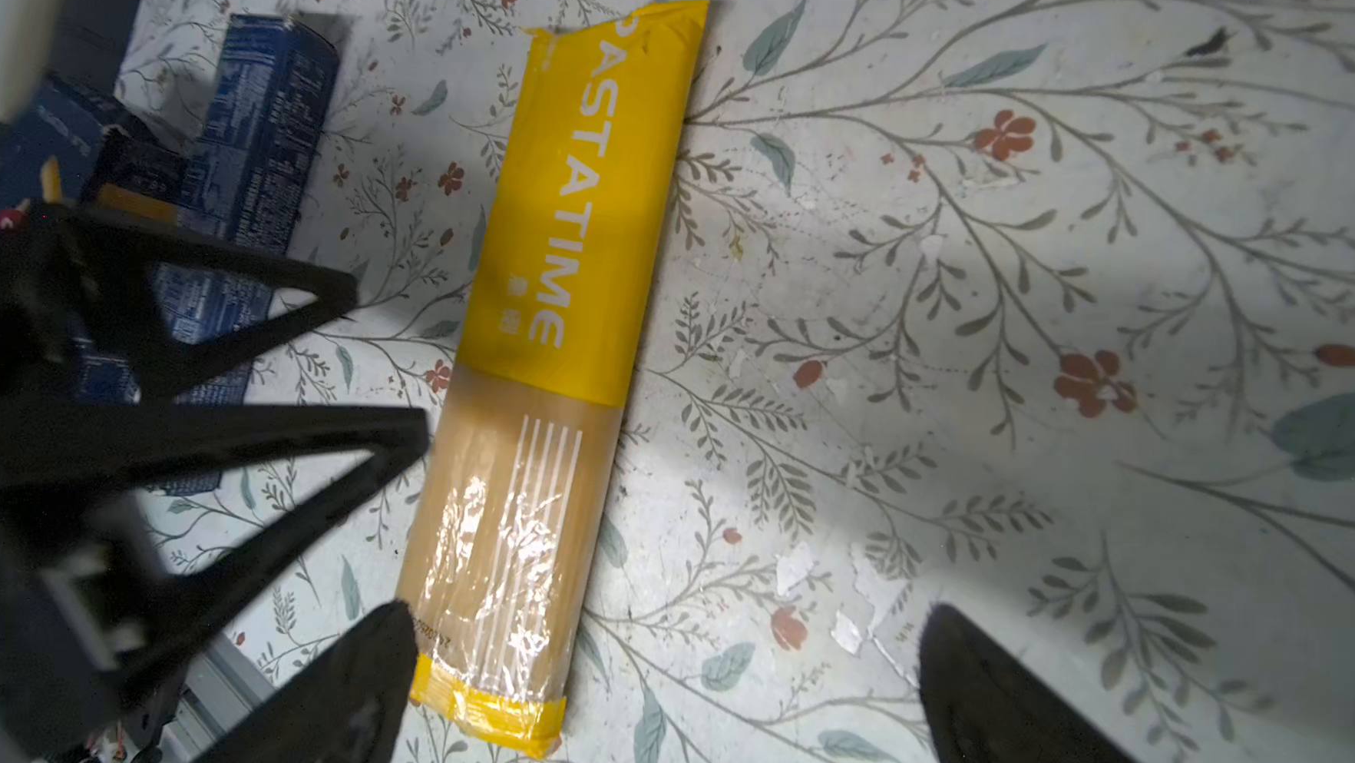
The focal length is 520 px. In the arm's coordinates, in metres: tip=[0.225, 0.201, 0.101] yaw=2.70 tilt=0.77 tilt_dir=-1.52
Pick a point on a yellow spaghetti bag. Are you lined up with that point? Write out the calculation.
Yellow spaghetti bag: pixel (501, 541)
Spot straight below the gripper: (784, 553)
Error right in the picture ≈ -0.100 m
Error up in the picture ≈ 0.000 m
Picture right, in the arm's axes = (cos(yaw), sin(yaw)) = (cos(2.70), sin(2.70)) = (-0.904, 0.427)
Picture up, in the arm's axes = (-sin(yaw), cos(yaw)) = (-0.427, -0.904)
Move = error right × picture right + error up × picture up = -0.100 × (-0.904, 0.427) + 0.000 × (-0.427, -0.904) = (0.090, -0.043) m
Target = tip + move = (0.225, 0.201) + (0.090, -0.043) = (0.315, 0.158) m
Length of the move = √(0.090² + (-0.043)²) = 0.100 m
Lined up (within 0.02 m)? 0.100 ≥ 0.02, so no
